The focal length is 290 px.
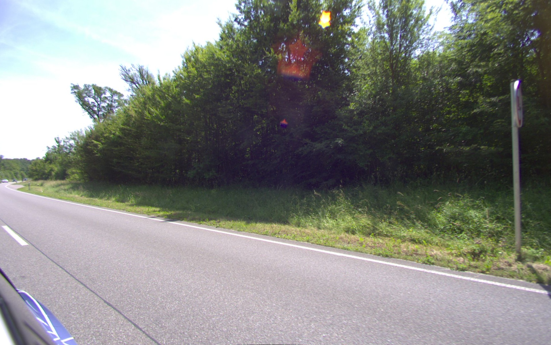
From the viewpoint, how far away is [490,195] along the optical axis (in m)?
8.59

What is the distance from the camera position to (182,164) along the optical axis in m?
23.9

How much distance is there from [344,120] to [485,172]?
5.39 metres

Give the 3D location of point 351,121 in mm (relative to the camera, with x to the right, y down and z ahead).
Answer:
(3358, -2047, 12015)

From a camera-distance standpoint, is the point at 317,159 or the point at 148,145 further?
the point at 148,145

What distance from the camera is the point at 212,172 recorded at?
21.8 metres

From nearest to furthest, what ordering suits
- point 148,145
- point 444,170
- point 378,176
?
point 444,170 → point 378,176 → point 148,145

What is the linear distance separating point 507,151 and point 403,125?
11.2ft

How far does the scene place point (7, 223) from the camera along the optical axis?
9.67m

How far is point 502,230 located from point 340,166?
790 cm

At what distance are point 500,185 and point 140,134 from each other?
93.7 feet

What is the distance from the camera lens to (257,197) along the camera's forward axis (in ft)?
44.9

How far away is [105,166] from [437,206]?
35.2m

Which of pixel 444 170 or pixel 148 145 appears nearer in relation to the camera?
pixel 444 170

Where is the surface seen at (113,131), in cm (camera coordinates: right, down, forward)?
(-1650, -403, 2994)

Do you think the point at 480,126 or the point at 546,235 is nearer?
the point at 546,235

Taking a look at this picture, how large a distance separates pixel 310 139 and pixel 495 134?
734 centimetres

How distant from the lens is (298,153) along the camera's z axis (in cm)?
1472

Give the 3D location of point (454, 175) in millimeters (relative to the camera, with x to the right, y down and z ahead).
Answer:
(7139, 160, 11155)

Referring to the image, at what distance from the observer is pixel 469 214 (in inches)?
297

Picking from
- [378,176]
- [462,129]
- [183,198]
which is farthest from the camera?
[183,198]

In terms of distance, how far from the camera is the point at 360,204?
32.7ft

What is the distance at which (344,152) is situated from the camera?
40.4 feet
